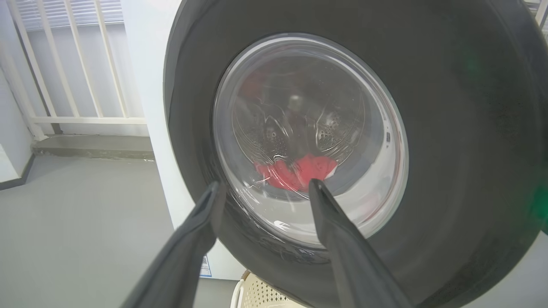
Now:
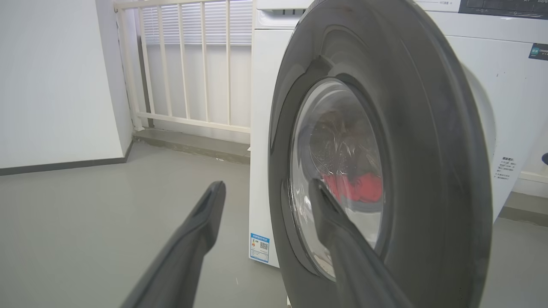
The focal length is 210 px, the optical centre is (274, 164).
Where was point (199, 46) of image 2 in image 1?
[96, 26]
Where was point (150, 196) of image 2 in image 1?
[59, 221]
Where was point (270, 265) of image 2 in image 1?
[214, 278]
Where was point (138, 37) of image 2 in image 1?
[14, 22]
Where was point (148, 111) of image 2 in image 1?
[47, 114]
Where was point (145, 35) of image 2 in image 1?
[22, 19]
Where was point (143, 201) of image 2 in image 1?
[49, 231]
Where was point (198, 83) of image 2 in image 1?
[104, 72]
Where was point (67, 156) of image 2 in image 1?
out of view
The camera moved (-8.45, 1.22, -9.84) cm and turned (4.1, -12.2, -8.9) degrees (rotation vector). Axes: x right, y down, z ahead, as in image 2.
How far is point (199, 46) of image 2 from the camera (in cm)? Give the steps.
Match in image 1: (96, 26)
Lens distortion: too large to triangulate
Depth ≈ 141.0 cm
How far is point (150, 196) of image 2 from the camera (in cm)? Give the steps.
Match in image 1: (59, 221)
Lens distortion: too large to triangulate
Depth ≈ 108.3 cm
